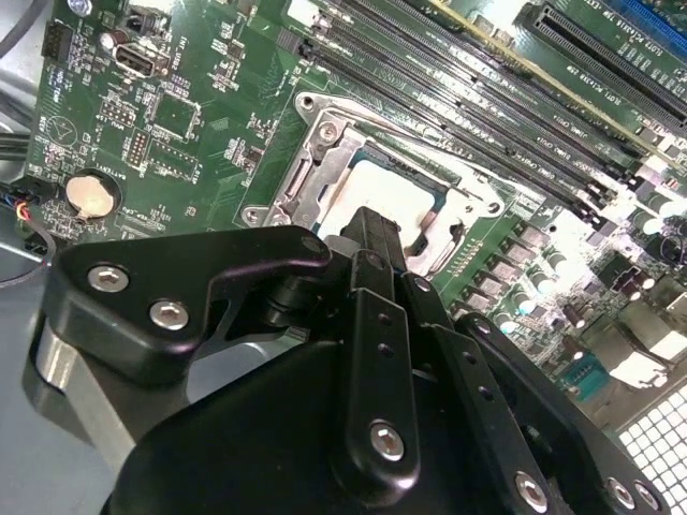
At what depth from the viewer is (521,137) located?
0.176 metres

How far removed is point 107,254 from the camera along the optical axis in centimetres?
7.4

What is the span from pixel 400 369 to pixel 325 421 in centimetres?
1.8

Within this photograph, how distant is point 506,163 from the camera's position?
7.19 inches

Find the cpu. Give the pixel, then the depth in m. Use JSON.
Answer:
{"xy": [381, 192], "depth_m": 0.182}

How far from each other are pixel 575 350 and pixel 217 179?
0.202m

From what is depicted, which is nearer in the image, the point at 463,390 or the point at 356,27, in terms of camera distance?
the point at 463,390

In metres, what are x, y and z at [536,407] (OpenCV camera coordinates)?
(0.046, 0.036, 0.099)

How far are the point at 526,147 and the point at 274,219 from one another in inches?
4.43

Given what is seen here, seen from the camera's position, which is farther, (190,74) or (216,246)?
(190,74)

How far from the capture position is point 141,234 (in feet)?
0.659

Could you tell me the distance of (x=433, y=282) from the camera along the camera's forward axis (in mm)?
215

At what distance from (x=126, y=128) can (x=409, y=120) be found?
0.386 feet

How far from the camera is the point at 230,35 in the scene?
0.159 meters

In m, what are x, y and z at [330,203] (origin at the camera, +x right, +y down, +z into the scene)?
(-0.005, -0.023, 0.185)

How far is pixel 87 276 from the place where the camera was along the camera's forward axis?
6.8 centimetres

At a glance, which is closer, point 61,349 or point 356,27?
point 61,349

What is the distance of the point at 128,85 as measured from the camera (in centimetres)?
16.7
